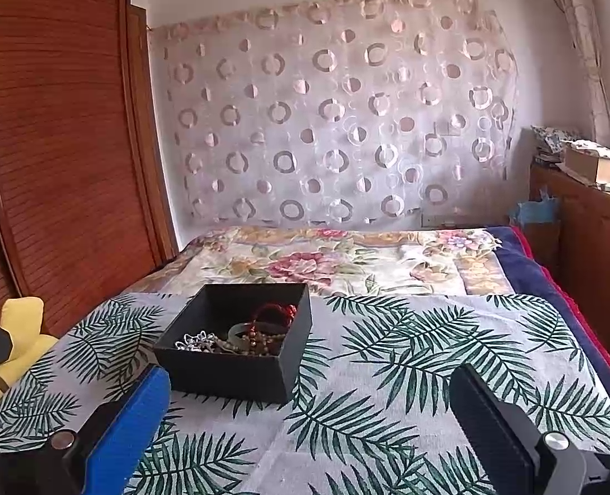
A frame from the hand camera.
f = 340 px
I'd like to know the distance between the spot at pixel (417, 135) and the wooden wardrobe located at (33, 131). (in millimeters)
Around 1958 millimeters.

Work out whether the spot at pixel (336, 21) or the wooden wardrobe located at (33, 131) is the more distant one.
It's the spot at pixel (336, 21).

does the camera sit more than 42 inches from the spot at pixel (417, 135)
Yes.

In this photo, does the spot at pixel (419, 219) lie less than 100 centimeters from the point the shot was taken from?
No.

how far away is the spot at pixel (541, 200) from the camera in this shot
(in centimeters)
I'd estimate 159.0 centimeters.

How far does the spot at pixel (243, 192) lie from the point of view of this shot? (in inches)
It's about 90.6 inches away.

